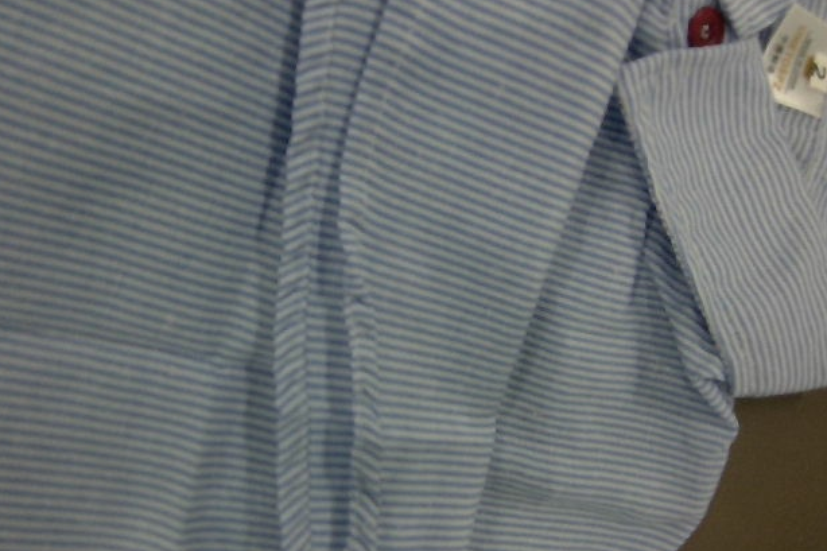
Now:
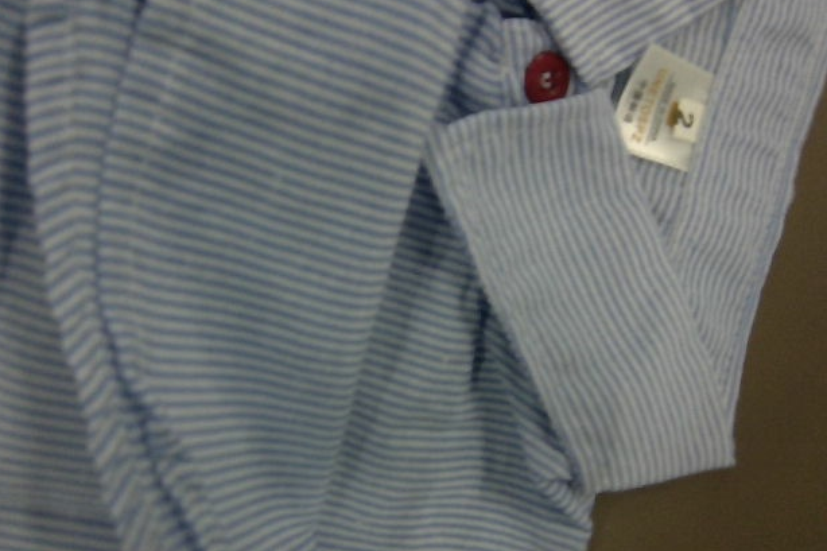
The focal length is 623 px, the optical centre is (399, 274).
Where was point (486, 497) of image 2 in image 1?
[642, 400]
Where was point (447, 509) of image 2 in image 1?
[608, 408]
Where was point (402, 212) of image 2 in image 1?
[595, 127]
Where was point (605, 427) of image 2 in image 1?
[754, 335]
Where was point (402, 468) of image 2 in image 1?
[574, 365]
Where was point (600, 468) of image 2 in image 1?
[749, 370]
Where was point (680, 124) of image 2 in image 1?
[815, 76]
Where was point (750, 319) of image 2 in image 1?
out of view
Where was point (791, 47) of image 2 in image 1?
out of view
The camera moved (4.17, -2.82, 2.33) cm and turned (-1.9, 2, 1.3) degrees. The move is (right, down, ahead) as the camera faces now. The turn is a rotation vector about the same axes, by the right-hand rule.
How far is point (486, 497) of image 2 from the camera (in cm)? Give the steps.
Match in image 1: (642, 400)
Lens distortion: small
Corrected for the turn = (642, 400) rotated by (1.9, -2, -1.3) degrees = (618, 372)
Shift in x = 618 - 486 = 132 px
Pixels from centre = 618 - 399 = 219 px
Depth = (focal length * move right - pixels from centre * move ahead) / shift = (623 * 4.17 - 219 * 2.33) / 132 = (2597.91 - 510.27) / 132 = 2087.64 / 132 = 15.8 cm
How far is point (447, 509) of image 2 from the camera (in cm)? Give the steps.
Match in image 1: (608, 408)
Lens distortion: small
Corrected for the turn = (608, 408) rotated by (1.9, -2, -1.3) degrees = (586, 381)
Shift in x = 586 - 447 = 139 px
Pixels from centre = 586 - 399 = 187 px
Depth = (focal length * move right - pixels from centre * move ahead) / shift = (623 * 4.17 - 187 * 2.33) / 139 = (2597.91 - 435.71) / 139 = 2162.2 / 139 = 15.6 cm
